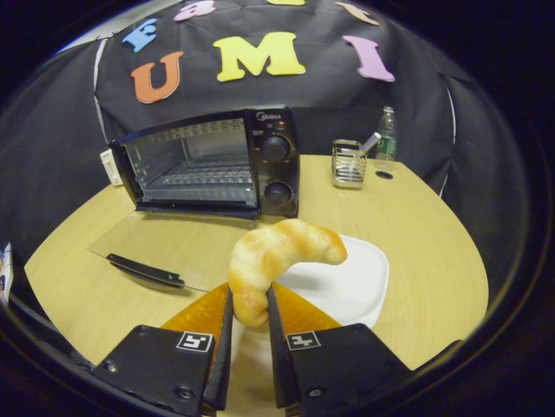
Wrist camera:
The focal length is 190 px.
Tell me the distance from the viewpoint to the croissant at (276, 255). -> roughly 0.128 meters
Has the white plate at (362, 278) got more than 0.3 meters of space between it and the camera? Answer yes or no. -> no
How much distance separates the camera from the electric oven at (212, 162)? -> roughly 0.449 meters
Ranking the point at (349, 317) and the point at (279, 118) by distance from the camera, which comes out farther? -> the point at (279, 118)
